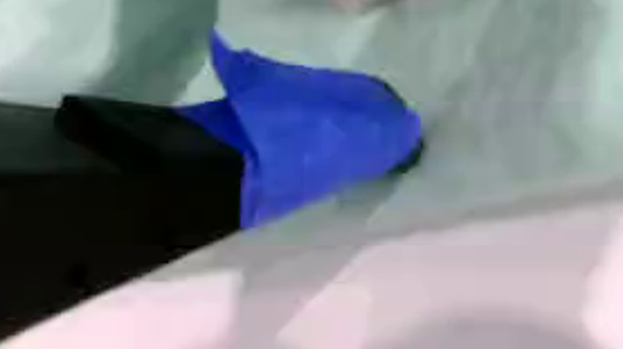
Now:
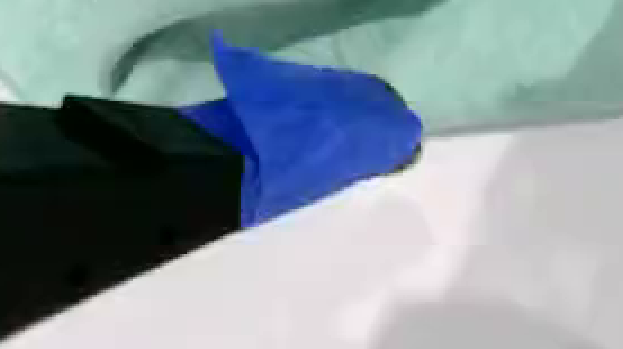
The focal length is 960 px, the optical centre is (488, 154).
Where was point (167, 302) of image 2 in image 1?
out of view
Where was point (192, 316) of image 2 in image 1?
out of view
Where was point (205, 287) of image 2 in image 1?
out of view
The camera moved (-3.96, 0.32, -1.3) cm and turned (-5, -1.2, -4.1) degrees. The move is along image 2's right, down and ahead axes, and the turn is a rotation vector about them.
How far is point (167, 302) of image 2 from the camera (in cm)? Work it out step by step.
In image 1: out of view, so can't triangulate
Depth by eye: about 21.5 cm
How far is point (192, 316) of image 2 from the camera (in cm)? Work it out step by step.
In image 1: out of view, so can't triangulate
Depth by eye: about 21.0 cm
